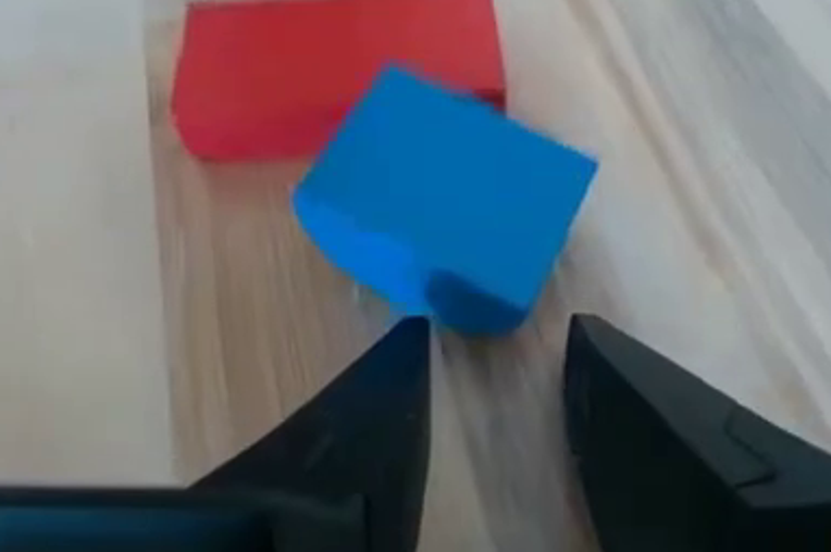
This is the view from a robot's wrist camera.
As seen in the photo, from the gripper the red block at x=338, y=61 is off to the left.
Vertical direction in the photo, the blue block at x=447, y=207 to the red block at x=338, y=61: up.
